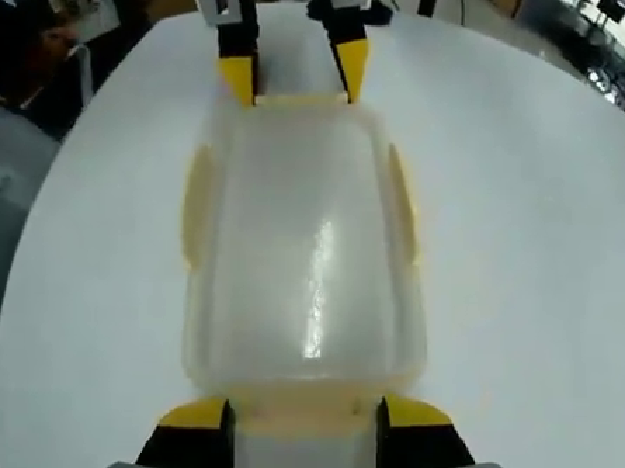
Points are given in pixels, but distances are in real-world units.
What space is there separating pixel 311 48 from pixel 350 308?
241mm

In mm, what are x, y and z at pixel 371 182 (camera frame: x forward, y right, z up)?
(169, 34, 30)

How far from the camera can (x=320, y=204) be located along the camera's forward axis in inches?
6.34

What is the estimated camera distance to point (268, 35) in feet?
0.856

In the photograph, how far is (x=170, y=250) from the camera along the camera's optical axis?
0.146 m

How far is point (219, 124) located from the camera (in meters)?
0.191

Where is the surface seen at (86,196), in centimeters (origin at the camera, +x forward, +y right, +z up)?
(16.3, -15.7, 3.0)

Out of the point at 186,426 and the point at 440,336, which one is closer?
the point at 186,426

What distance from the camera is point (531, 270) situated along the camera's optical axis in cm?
14.8

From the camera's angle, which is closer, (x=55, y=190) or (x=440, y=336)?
(x=440, y=336)

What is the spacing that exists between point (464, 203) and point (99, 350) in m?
0.227

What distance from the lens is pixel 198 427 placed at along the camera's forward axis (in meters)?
0.074

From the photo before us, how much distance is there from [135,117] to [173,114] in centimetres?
3.8

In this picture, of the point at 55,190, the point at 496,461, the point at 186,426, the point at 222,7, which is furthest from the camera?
the point at 55,190

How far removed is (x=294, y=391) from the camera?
0.359 ft

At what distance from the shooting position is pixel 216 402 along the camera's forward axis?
9.0 cm

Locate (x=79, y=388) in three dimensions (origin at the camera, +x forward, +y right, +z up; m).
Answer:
(0.107, -0.126, -0.081)

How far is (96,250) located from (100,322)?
4.6cm

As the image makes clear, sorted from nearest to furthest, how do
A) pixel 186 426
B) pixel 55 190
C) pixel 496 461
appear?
pixel 186 426, pixel 496 461, pixel 55 190

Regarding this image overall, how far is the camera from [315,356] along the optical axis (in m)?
0.122

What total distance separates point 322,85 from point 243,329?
18.7 centimetres

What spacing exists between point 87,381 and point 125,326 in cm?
4.1
